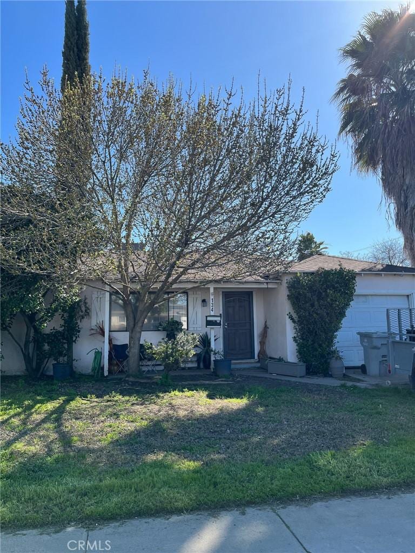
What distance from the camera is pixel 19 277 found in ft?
31.3

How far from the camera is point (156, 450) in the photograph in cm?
530

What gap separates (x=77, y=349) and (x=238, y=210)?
22.1ft

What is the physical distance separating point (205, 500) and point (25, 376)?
354 inches

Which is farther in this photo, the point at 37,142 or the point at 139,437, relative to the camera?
the point at 37,142

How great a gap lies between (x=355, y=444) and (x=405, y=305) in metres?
8.77

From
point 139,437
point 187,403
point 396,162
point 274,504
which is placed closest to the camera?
point 274,504

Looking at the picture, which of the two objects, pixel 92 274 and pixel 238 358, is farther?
pixel 238 358

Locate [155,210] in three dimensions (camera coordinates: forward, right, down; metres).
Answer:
(8.54, -1.09, -1.39)

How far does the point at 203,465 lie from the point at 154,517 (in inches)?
48.4

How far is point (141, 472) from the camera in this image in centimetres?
448

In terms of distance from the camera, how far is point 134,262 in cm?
965

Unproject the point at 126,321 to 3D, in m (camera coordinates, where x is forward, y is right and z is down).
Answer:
(11.88, -2.37, 1.31)

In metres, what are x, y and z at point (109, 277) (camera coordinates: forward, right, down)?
(10.34, -2.50, 0.03)

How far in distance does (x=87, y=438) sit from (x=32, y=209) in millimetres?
4786

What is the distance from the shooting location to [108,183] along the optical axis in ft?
29.2

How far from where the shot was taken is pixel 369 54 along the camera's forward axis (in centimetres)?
1228

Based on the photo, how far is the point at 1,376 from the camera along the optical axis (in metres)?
11.3

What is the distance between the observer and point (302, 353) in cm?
1169

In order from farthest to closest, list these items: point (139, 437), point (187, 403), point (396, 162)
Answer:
point (396, 162), point (187, 403), point (139, 437)

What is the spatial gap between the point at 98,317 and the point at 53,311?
1957 mm

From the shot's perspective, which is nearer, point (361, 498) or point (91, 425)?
point (361, 498)

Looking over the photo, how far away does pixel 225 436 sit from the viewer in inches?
233
